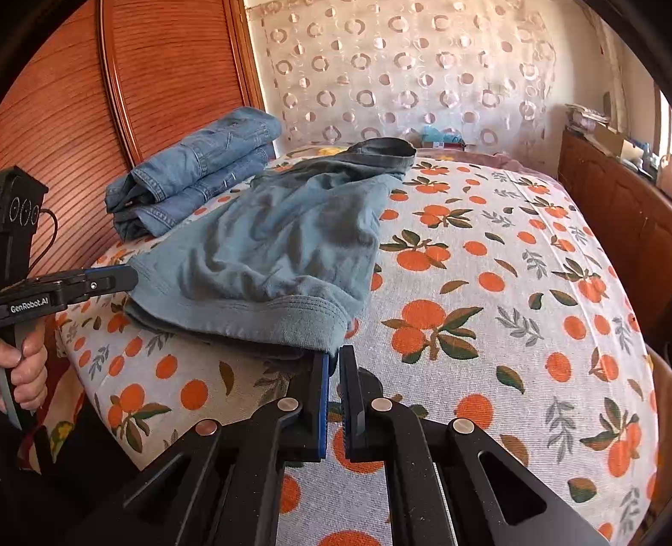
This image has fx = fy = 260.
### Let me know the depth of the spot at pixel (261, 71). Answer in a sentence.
The distance from the camera to the spot at pixel (261, 71) comes out to 1.727m.

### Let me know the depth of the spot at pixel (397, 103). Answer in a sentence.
The spot at pixel (397, 103) appears at a camera distance of 1.655m.

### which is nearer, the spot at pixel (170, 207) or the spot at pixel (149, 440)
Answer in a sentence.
Comparing the spot at pixel (170, 207) with the spot at pixel (149, 440), the nearer to the camera is the spot at pixel (149, 440).

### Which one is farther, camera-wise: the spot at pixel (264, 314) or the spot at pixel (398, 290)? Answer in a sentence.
Checking the spot at pixel (264, 314) against the spot at pixel (398, 290), the farther from the camera turns out to be the spot at pixel (398, 290).

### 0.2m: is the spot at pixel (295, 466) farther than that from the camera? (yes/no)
no

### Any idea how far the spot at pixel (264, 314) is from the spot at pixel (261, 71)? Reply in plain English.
Straight-line distance, the spot at pixel (264, 314) to the spot at pixel (261, 71): 2.409m.

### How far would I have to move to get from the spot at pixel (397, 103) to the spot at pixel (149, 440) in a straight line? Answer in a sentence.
Taking depth into account, the spot at pixel (397, 103) and the spot at pixel (149, 440) are 2.132m apart.

